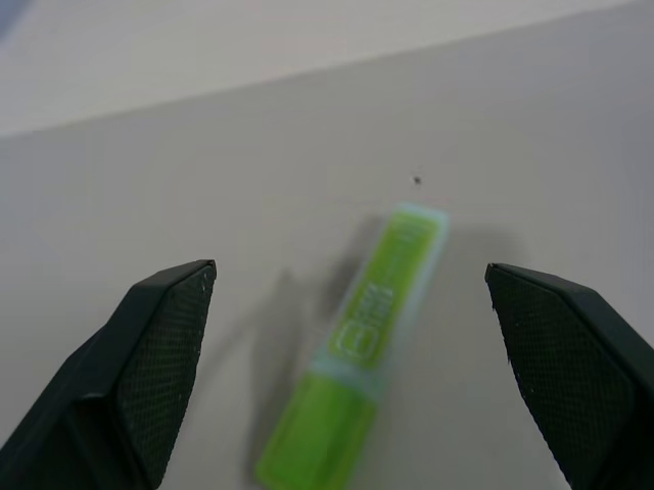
(1) When you look at this photo, can you tell me which of the two, point (158,396) or point (335,446), is positioned farther away from the camera that took it? Answer in JSON.
Solution: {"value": "point (335,446)"}
(2) When you look at this photo, can you tell me which of the two, point (156,342) or point (419,253), is positioned farther away from the camera that took it? Answer in JSON.
Solution: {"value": "point (419,253)"}
(3) When you look at this photo, can you tell me which of the two, the green marker near (368,347) or point (167,378), is positioned farther away from the camera that took it? Answer in JSON.
Solution: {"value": "green marker near (368,347)"}
